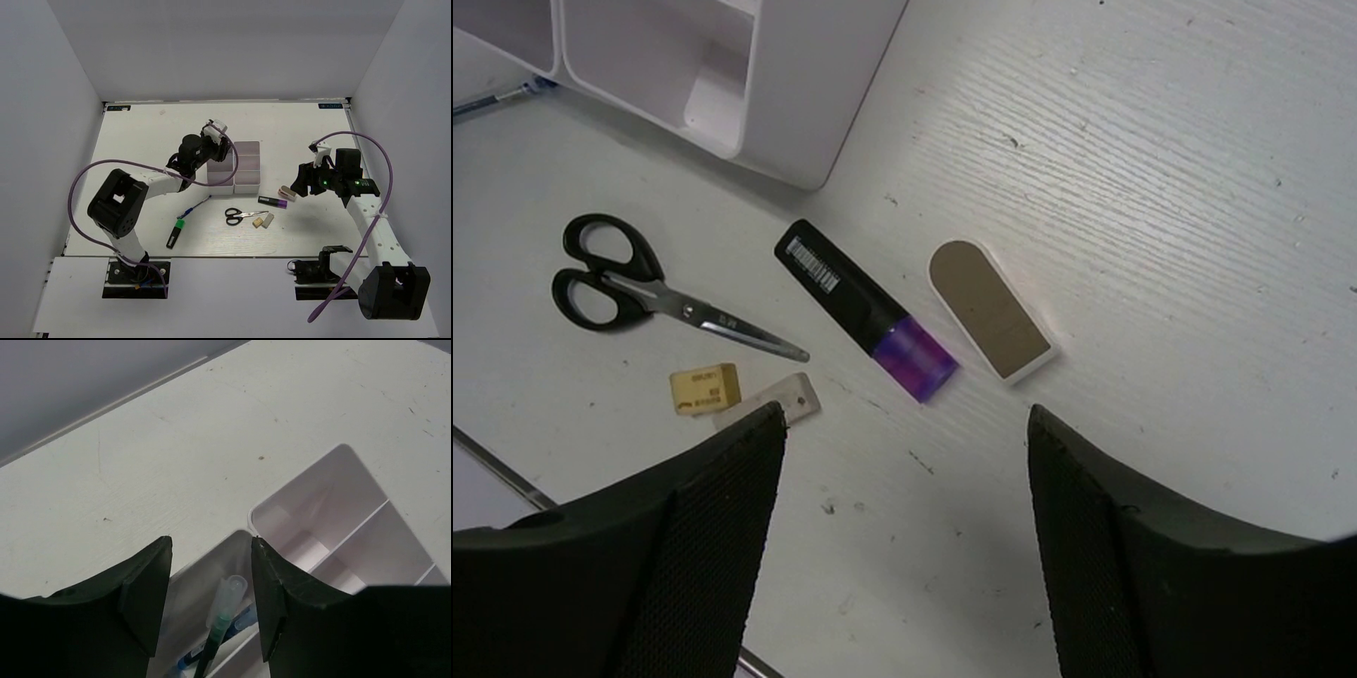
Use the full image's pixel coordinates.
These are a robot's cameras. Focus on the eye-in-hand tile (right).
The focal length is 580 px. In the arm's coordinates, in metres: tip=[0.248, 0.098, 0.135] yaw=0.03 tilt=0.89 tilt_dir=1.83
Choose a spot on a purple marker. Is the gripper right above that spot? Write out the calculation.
Purple marker: pixel (870, 311)
Spot straight below the gripper: (989, 382)
Offset right in the image ~ -0.053 m
Offset up in the image ~ 0.033 m
Image right, in the arm's axes = (cos(yaw), sin(yaw)) = (cos(0.03), sin(0.03)) = (1.000, 0.030)
Image up, in the arm's axes = (-sin(yaw), cos(yaw)) = (-0.030, 1.000)
Move = offset right * image right + offset up * image up = -0.053 * (1.000, 0.030) + 0.033 * (-0.030, 1.000) = (-0.054, 0.031) m
Goal = tip + move = (0.248, 0.098) + (-0.054, 0.031) = (0.194, 0.129) m
Length of the move = sqrt((-0.054)**2 + 0.031**2) = 0.062 m
Lined up (within 0.02 m)? 0.062 >= 0.02, so no
